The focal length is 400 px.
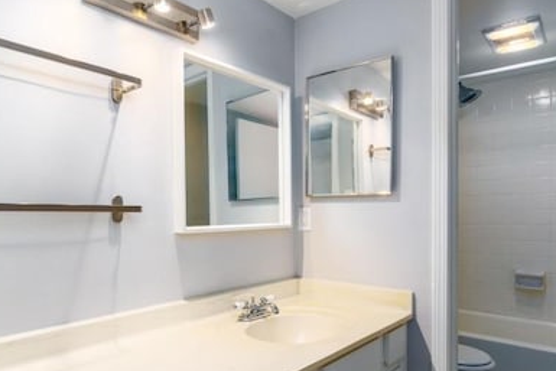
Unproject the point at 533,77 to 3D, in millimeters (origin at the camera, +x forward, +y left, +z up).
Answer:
(3027, -1720, 719)

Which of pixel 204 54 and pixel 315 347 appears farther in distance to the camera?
pixel 204 54

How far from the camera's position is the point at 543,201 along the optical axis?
2923mm

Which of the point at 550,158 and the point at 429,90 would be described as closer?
the point at 429,90

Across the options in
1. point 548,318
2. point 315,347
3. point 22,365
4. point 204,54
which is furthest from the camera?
point 548,318

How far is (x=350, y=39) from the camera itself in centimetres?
195

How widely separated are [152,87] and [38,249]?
2.18 feet

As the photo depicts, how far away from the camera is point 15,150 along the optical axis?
103 centimetres

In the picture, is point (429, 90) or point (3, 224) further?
point (429, 90)

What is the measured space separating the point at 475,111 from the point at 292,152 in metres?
1.88

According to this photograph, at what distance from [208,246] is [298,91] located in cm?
95

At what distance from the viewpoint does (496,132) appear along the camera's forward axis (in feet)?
10.3

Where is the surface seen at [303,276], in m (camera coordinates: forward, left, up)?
(2.02, -0.12, -0.47)

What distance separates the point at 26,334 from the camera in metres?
0.98

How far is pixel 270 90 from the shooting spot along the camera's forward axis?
192 centimetres

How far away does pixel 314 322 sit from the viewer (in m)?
1.62

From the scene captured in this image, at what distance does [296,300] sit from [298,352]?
69cm

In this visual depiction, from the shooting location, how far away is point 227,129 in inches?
66.7

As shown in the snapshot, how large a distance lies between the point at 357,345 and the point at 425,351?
1.75 ft

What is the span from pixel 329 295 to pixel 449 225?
0.61 m

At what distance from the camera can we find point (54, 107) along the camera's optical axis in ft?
3.67

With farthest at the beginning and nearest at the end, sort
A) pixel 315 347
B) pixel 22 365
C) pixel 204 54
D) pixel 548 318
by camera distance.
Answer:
pixel 548 318 > pixel 204 54 > pixel 315 347 > pixel 22 365

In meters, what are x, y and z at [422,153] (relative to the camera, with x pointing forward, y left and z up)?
(1.74, -0.58, 0.12)
